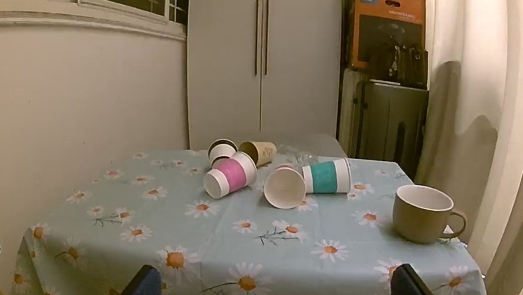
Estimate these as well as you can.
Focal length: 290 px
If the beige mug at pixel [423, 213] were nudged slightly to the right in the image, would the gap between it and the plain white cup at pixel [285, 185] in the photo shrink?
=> No
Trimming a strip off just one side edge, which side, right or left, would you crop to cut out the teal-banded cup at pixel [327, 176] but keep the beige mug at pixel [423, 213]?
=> Left
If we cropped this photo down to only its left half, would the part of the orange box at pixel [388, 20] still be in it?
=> No
